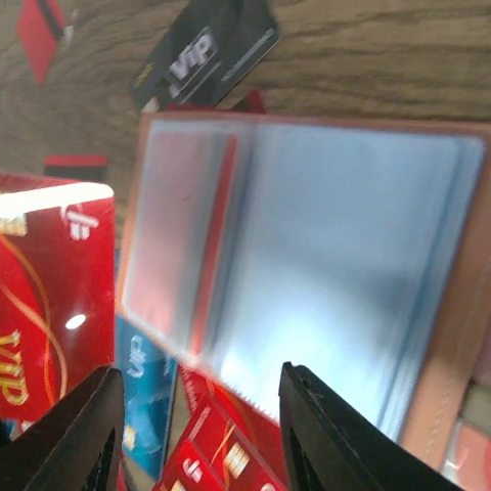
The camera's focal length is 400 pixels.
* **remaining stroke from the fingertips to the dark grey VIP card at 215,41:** 4.7 inches
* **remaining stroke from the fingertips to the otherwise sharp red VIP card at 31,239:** 0.8 inches
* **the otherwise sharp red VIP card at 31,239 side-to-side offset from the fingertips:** 1.7 inches to the left
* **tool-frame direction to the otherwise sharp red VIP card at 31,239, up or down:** up
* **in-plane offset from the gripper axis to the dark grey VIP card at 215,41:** 0.2 inches to the right, 3.1 inches up
